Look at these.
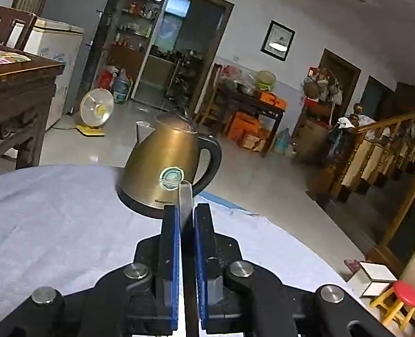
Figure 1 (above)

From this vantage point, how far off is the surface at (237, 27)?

4.29 m.

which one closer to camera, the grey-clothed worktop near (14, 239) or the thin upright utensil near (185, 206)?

The thin upright utensil.

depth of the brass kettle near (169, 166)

0.59 m.

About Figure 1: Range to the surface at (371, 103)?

5.28 m.

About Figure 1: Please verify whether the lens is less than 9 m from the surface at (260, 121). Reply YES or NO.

YES.

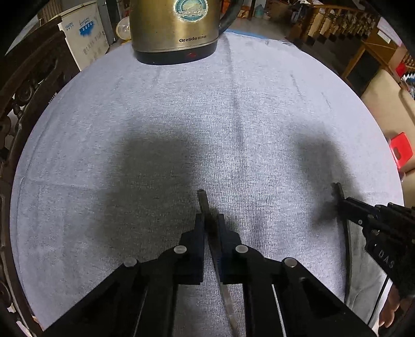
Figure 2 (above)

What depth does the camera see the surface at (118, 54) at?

0.21 m.

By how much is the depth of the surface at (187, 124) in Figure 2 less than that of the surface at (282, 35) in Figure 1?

4.28 m.

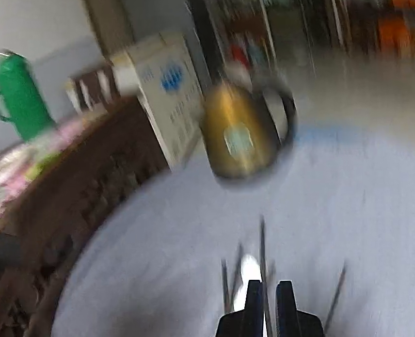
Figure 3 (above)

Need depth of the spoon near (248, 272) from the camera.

0.43 m.

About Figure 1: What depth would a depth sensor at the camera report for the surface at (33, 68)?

0.58 m.

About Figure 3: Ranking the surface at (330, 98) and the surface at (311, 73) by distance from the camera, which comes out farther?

The surface at (311, 73).

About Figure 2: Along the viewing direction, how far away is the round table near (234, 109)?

0.16 m.

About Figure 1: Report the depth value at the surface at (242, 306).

0.07 m.

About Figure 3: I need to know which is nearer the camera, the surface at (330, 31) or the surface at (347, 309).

The surface at (347, 309).

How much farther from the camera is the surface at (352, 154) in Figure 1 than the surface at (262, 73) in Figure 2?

2.83 m.

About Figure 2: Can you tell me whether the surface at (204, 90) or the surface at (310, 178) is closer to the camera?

The surface at (310, 178).

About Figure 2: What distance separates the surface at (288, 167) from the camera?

0.14 m.

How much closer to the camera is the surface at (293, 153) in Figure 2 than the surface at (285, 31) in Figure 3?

4.27 m.

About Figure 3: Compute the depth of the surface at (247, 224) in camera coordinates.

0.53 m.

